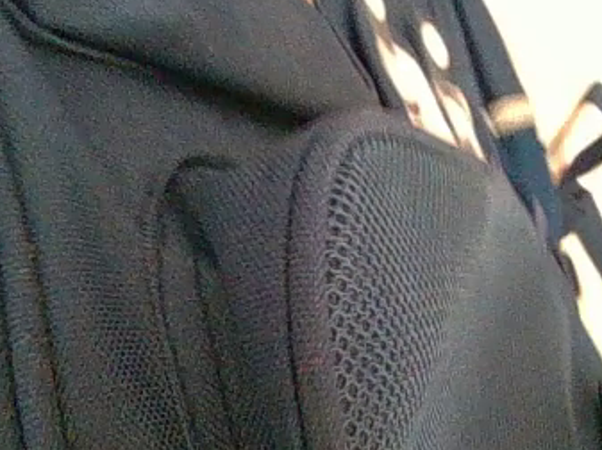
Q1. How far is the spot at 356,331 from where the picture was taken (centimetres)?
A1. 8.5 cm

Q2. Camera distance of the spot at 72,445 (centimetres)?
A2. 9.1 cm

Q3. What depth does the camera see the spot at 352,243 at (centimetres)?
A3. 8.9 cm

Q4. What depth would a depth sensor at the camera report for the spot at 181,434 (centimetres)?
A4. 10.2 cm

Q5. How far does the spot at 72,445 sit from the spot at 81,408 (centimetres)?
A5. 0.5 cm

